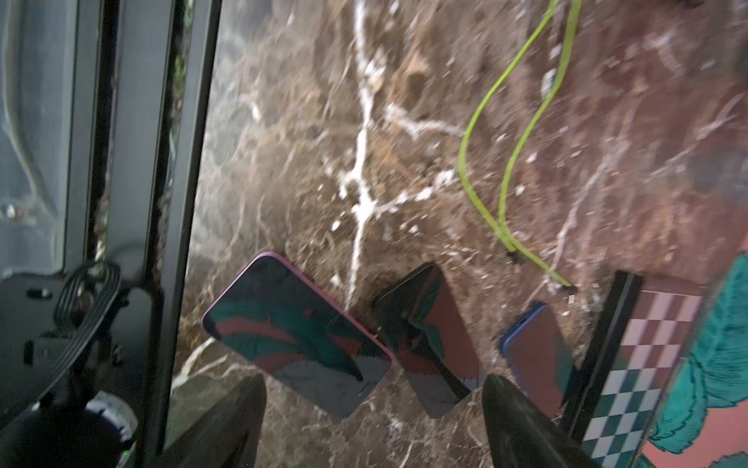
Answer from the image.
the purple-edged phone at column 274, row 317 longest visible dimension: 15 cm.
the purple-edged phone at column 274, row 317 width, estimated: 7 cm.
